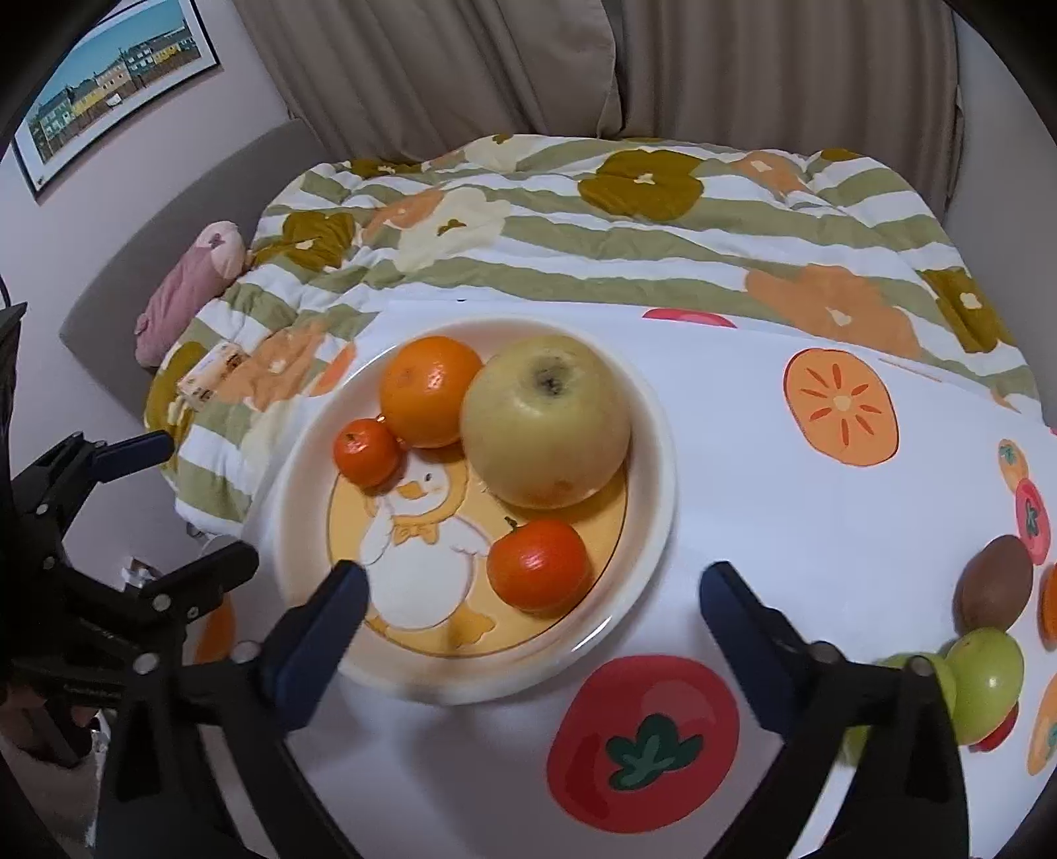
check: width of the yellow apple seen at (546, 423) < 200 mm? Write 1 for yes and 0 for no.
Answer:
1
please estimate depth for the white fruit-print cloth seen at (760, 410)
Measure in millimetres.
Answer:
191
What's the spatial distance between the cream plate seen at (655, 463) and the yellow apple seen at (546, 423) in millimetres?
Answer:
49
